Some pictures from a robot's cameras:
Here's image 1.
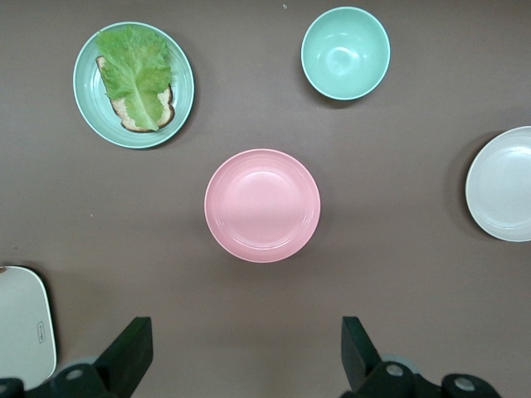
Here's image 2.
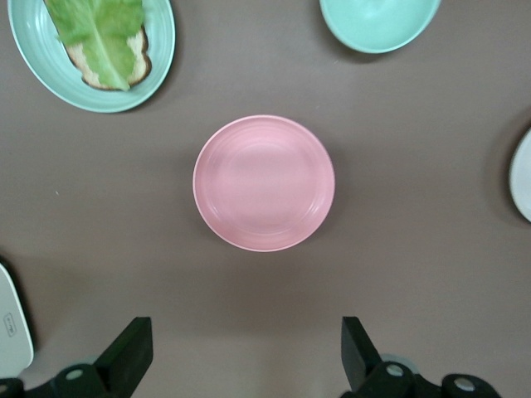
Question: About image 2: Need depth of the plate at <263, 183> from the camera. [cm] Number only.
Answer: 47.3

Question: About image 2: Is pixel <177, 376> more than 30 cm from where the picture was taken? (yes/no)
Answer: Yes

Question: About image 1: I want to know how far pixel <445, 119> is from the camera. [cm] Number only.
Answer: 54.5

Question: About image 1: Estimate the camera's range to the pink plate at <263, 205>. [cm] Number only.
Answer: 57.3

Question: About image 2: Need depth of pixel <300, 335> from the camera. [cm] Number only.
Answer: 55.5

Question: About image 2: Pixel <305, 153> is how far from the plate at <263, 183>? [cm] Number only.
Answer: 7.4

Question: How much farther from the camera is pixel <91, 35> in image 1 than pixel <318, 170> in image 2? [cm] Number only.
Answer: 8.3

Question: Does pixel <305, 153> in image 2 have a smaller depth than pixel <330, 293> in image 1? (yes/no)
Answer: Yes

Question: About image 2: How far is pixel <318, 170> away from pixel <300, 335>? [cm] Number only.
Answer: 29.2

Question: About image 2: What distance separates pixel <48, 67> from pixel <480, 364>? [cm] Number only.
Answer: 82.7

